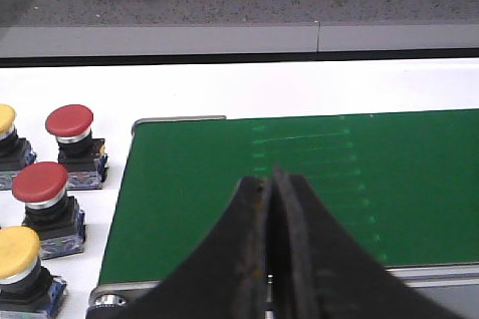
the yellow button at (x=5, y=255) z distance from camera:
30.8 centimetres
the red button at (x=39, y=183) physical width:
3.7 centimetres
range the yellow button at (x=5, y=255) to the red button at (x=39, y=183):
6.0 centimetres
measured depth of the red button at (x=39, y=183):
35.5 centimetres
